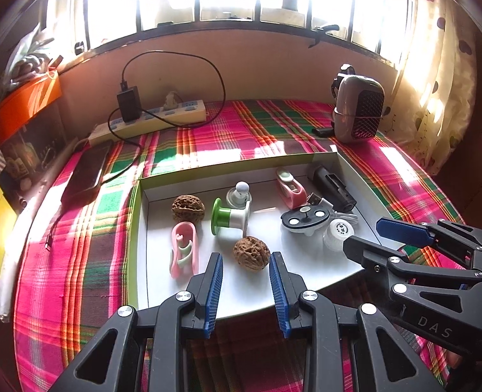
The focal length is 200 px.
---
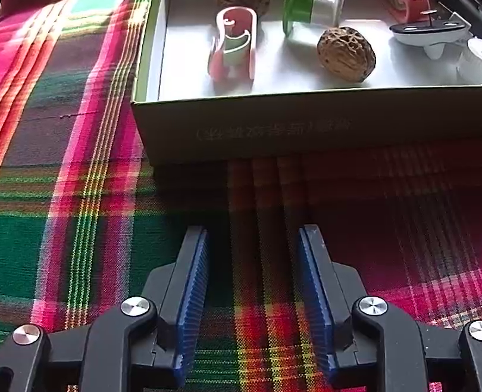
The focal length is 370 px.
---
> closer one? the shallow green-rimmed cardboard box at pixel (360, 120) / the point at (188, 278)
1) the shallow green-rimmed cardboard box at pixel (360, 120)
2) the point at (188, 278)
2)
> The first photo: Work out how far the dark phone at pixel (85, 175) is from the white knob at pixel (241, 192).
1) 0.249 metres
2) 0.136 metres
1)
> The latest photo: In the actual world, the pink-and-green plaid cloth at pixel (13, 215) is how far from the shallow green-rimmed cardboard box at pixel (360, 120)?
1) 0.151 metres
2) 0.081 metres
1)
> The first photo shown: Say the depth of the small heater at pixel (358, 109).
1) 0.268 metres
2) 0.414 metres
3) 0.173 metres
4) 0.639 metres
1)
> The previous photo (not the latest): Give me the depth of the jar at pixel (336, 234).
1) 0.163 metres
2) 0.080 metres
1)
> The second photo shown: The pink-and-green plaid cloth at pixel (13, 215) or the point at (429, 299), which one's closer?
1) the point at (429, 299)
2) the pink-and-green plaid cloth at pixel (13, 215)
1)
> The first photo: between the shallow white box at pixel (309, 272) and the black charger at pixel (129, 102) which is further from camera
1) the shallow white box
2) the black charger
2)
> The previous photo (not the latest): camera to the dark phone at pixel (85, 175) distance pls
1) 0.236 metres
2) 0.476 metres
1)
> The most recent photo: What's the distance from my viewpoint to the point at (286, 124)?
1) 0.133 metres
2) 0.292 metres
1)
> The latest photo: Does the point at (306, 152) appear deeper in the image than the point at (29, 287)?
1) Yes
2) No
1)
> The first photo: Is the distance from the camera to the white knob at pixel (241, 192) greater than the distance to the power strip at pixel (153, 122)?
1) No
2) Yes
1)
